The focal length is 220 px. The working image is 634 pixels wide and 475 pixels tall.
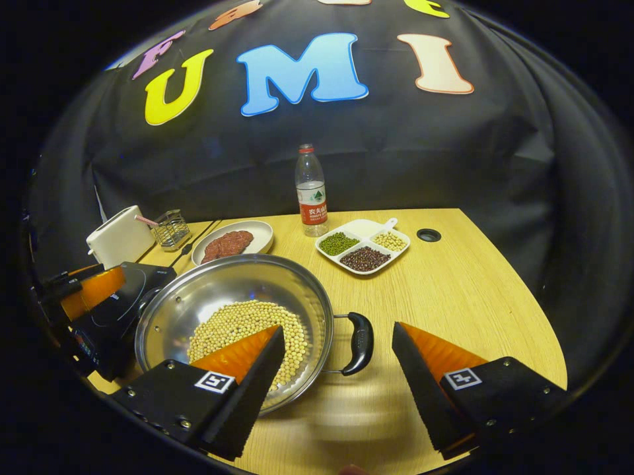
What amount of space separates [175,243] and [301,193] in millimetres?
395

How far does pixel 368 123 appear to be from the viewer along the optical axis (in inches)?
17.34

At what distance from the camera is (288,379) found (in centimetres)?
17.7

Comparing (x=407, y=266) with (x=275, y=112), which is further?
(x=275, y=112)

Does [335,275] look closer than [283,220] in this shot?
Yes

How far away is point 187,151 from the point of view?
535mm

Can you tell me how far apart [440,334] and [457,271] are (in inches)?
5.69

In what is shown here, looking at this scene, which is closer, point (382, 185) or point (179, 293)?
point (179, 293)

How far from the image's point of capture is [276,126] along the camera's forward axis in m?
0.482

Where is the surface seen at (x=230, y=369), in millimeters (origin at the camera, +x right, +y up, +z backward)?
(-46, -76, -82)

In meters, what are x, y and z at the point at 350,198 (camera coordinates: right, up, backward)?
(0.089, 0.118, -0.557)

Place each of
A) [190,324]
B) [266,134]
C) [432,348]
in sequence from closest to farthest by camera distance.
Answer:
[432,348] < [190,324] < [266,134]

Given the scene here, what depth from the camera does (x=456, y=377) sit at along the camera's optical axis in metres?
0.056

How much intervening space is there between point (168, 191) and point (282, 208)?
18.30 inches

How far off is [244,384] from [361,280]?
283mm

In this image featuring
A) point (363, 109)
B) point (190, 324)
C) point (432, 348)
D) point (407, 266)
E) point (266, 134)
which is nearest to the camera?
point (432, 348)

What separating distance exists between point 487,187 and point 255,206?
2.246ft

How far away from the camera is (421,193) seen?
0.507 metres

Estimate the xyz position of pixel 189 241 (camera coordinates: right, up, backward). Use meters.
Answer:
(-0.380, -0.012, -0.546)

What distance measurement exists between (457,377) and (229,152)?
67.1 centimetres

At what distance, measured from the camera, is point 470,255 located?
1.059ft

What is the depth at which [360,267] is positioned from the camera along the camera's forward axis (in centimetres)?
34.1

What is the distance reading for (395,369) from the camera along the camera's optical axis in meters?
0.184
